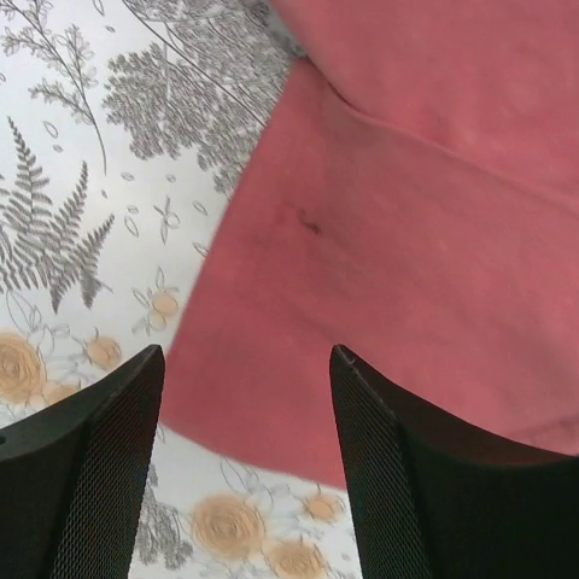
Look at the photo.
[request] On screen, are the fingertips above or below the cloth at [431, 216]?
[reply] below
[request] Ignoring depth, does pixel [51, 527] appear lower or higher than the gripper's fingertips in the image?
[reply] lower
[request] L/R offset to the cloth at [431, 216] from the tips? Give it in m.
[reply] right: 0.068 m
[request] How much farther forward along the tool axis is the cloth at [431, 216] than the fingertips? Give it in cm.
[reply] 5.2 cm
